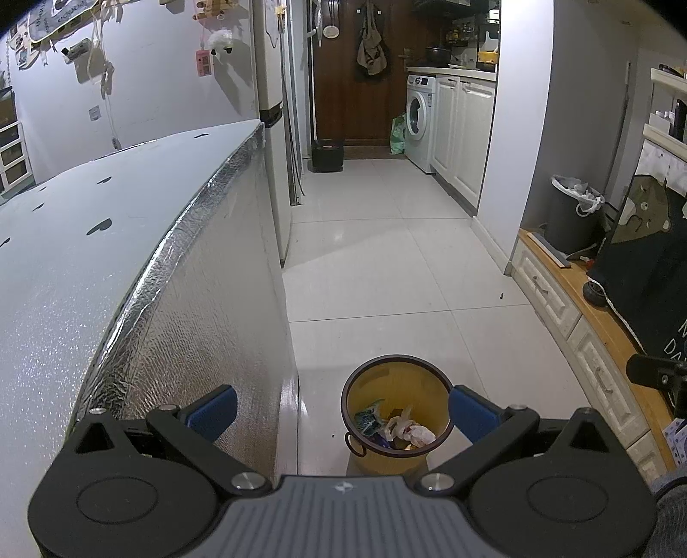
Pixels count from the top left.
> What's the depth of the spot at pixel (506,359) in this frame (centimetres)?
103
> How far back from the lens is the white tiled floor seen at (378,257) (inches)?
59
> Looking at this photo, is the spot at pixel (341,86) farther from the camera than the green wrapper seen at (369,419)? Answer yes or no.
Yes.
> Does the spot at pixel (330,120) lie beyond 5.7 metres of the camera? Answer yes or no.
No.
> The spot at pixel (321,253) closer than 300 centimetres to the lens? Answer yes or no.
Yes.
